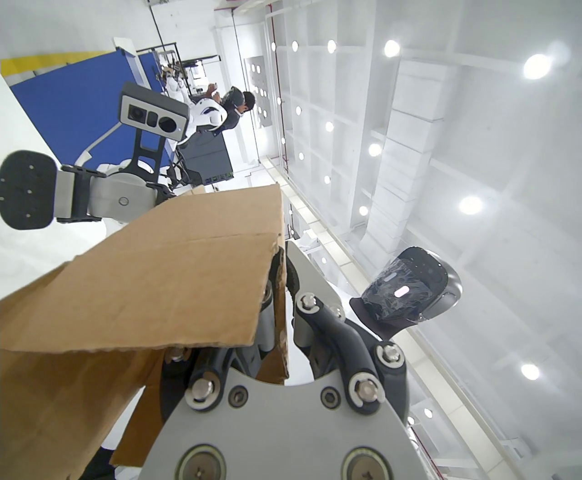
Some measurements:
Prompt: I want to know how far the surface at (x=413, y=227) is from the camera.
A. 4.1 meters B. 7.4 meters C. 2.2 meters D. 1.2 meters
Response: A

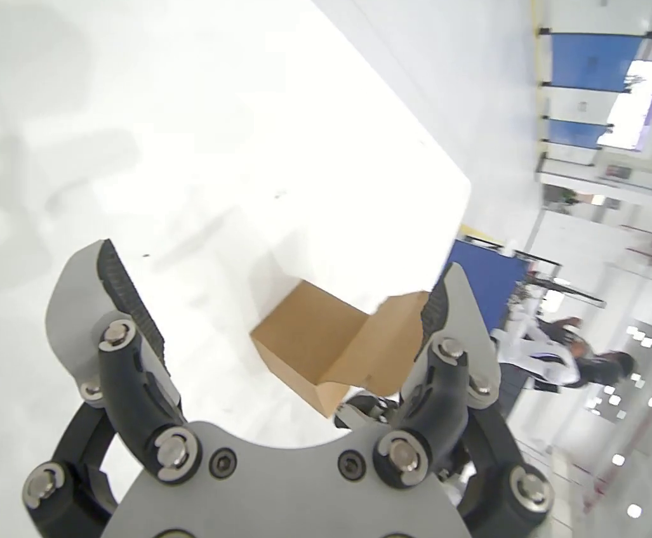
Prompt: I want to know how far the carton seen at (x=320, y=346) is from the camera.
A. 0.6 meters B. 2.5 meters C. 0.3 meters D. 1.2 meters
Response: C

